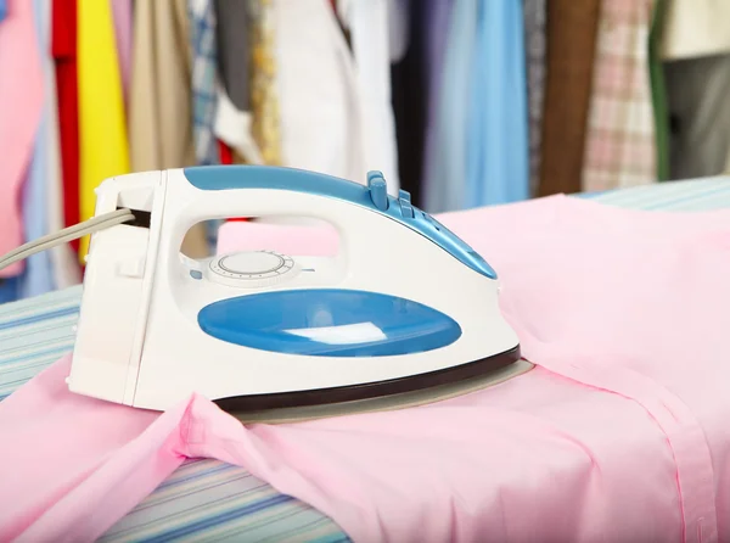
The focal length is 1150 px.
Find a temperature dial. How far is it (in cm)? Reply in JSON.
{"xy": [252, 269], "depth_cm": 67.4}
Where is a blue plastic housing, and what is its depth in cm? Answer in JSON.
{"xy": [340, 192], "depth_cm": 65.7}
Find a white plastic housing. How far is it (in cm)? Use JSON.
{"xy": [172, 297], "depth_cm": 63.2}
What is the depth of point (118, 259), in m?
0.627
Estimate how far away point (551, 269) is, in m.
0.791
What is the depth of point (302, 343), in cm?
64.2
